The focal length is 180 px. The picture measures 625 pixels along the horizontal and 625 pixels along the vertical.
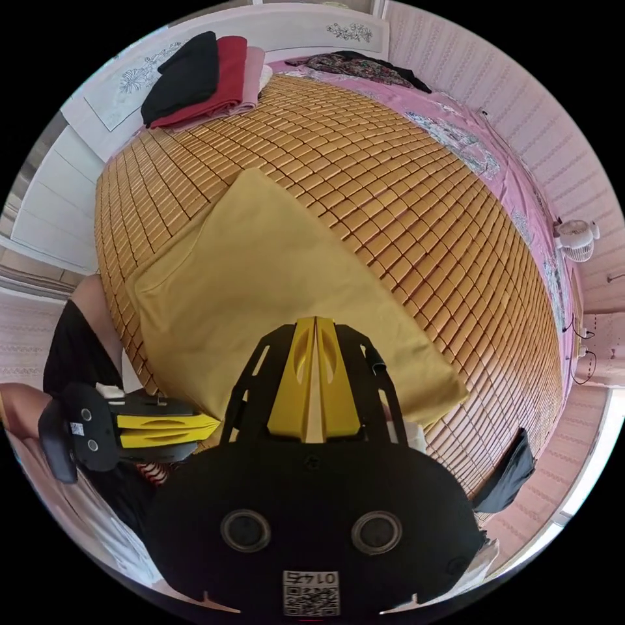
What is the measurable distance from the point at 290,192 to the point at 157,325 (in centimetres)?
24.4

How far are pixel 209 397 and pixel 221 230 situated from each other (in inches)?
7.94

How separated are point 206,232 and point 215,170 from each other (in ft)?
0.405

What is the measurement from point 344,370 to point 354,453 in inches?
1.49

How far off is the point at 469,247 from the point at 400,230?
0.130 m

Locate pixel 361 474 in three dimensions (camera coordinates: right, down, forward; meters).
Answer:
(0.013, 0.044, 0.040)

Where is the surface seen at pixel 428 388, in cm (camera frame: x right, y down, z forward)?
(14.2, 8.7, 19.0)

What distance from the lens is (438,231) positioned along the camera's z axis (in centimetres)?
21.1

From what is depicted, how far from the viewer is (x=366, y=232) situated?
0.680 feet

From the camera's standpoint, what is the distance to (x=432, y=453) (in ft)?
0.597

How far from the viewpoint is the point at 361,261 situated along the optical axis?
0.661 feet

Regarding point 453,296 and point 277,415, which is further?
point 453,296

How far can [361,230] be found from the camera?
0.207 meters

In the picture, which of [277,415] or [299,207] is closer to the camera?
[277,415]

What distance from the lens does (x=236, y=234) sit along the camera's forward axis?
19.6cm

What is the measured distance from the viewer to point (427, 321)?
7.89 inches

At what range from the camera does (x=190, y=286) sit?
0.188 m

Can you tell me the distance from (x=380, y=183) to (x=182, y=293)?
1.008 ft

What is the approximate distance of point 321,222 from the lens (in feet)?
0.669

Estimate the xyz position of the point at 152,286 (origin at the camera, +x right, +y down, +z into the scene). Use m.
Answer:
(-0.216, -0.044, 0.186)
